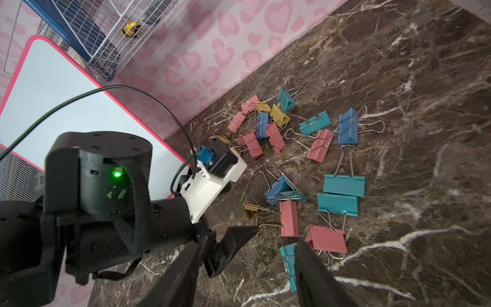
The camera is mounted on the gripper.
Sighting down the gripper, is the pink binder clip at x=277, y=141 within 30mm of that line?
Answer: No.
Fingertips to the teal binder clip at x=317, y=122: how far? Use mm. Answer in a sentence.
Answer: From the fingertips, the distance to the teal binder clip at x=317, y=122 comes to 267mm.
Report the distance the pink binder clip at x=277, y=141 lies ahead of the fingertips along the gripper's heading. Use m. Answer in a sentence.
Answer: Depth-wise, along the approach, the pink binder clip at x=277, y=141 lies in front of the fingers by 0.247m.
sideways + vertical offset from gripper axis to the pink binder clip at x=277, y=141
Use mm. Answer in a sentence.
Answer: To line the gripper up with the pink binder clip at x=277, y=141 in its own frame, it should move 63mm right and 41mm down.
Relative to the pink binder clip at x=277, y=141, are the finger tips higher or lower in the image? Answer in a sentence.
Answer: The finger tips are lower in the image.
